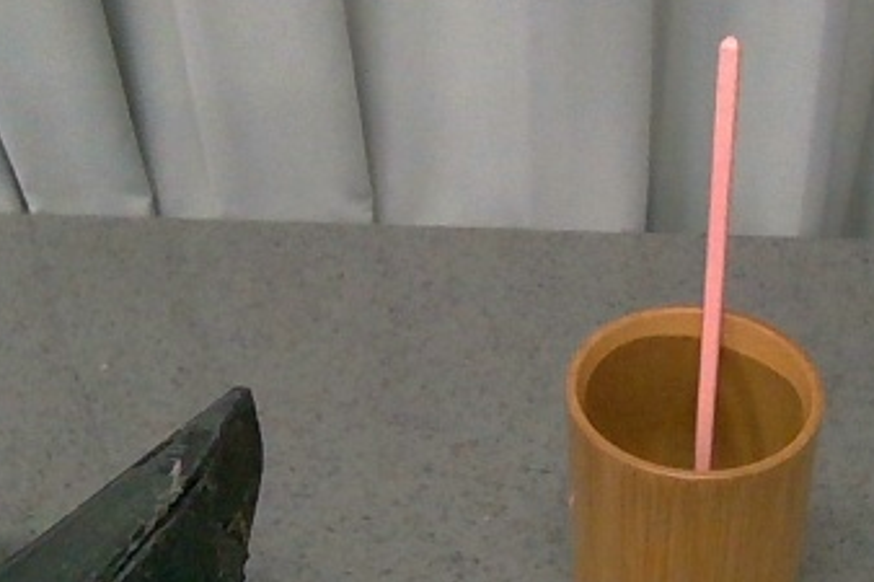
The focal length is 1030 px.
Prompt: How far must I translate sideways so my jaws align with the salmon-pink chopstick?
A) left 4.3 centimeters
B) right 4.3 centimeters
Response: B) right 4.3 centimeters

Prompt: The cup seen at (686, 554) is on the left or the right of the end effector?
A) right
B) left
Response: A) right

Prompt: how far till the fingertips are even with the cup seen at (686, 554)
A) 14.0 centimeters
B) 26.4 centimeters
Response: A) 14.0 centimeters

Prompt: fingertips to the salmon-pink chopstick, forward component along the gripper's axis only?
A) 14.3 centimeters
B) 4.6 centimeters
C) 8.1 centimeters
D) 25.5 centimeters
Response: D) 25.5 centimeters

